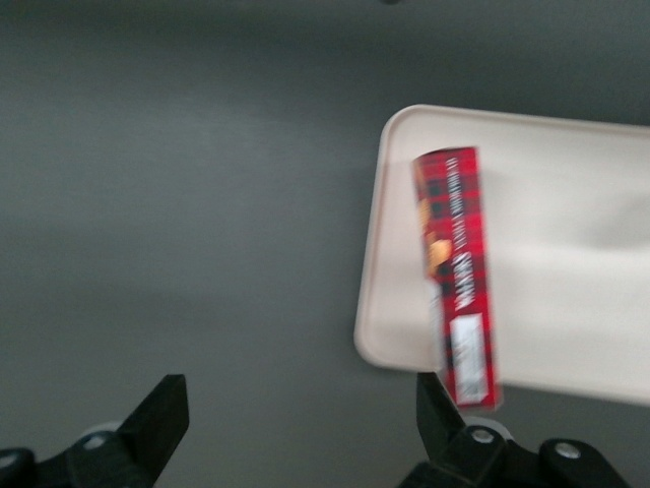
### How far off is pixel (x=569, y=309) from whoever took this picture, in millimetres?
I'd estimate 400 mm.

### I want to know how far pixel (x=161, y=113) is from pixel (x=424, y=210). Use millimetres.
Roughly 290 mm.

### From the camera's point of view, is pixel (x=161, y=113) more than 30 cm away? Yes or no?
Yes

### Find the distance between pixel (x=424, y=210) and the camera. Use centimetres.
About 30.9 cm from the camera.

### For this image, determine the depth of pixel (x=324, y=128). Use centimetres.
Looks like 39.7 cm.

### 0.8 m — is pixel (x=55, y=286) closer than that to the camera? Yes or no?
Yes

